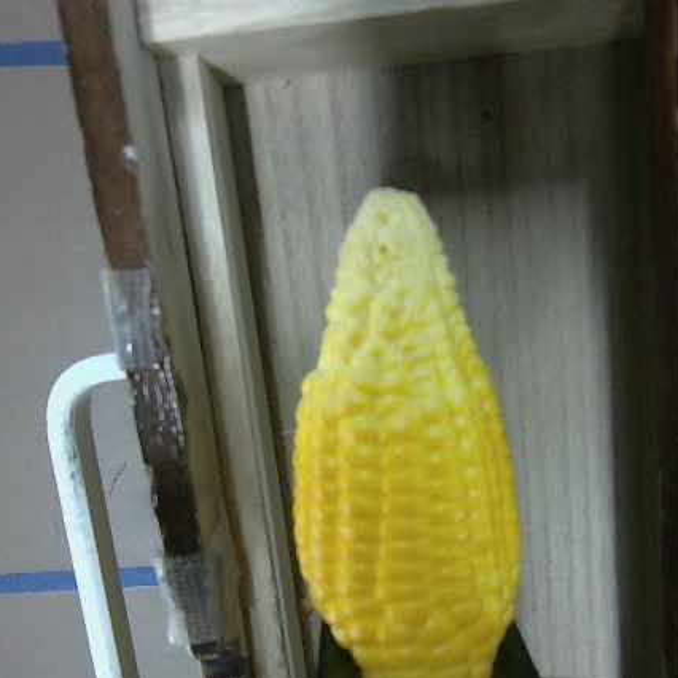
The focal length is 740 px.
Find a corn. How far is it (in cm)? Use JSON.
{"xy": [405, 500], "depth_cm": 13.2}
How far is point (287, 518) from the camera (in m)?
0.198
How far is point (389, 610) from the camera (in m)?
0.134
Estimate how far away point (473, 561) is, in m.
0.134
